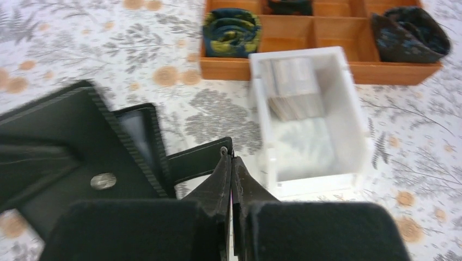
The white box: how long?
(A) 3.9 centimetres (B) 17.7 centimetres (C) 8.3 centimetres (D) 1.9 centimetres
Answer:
B
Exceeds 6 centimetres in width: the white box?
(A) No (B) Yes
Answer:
B
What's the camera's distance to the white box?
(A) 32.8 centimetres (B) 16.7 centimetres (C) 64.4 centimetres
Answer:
A
